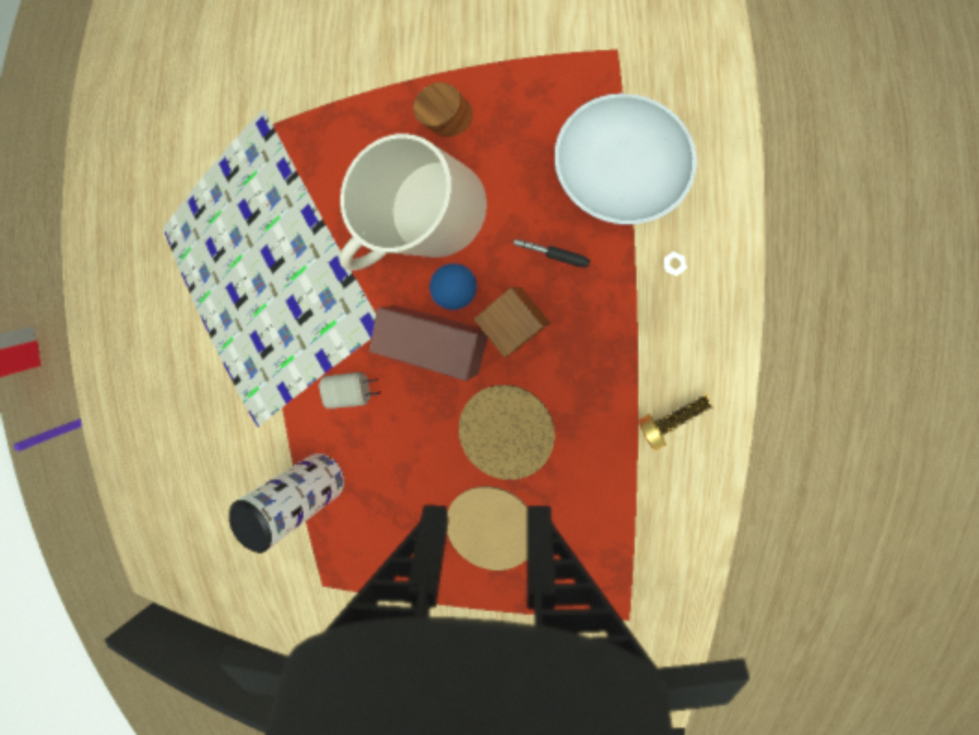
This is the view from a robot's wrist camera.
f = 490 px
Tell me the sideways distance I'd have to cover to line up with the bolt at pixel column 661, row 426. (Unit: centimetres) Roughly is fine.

right: 12

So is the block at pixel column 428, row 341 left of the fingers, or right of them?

left

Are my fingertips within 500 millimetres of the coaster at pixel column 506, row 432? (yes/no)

yes

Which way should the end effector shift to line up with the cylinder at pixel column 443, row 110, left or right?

left

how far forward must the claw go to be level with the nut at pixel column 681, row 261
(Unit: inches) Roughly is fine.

11

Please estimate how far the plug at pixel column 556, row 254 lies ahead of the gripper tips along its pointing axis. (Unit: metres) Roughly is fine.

0.29

